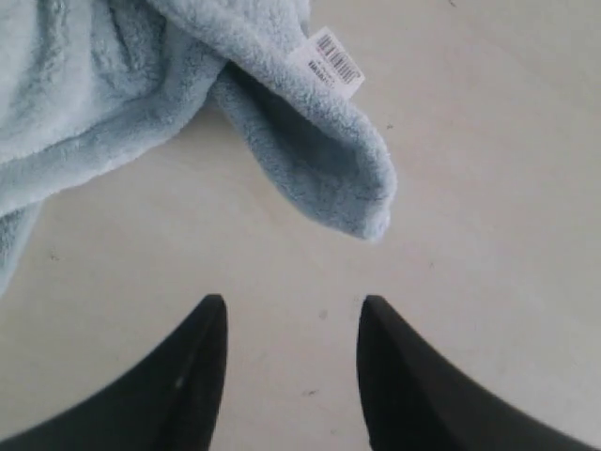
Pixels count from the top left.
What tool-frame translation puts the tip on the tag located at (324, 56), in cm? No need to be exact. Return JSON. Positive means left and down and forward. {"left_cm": -1, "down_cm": -6, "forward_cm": 10}
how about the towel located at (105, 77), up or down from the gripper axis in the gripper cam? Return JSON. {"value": "up"}
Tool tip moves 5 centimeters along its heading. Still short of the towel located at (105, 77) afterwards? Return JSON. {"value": true}
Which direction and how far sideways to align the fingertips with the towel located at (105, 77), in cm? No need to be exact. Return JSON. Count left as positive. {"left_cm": 8}
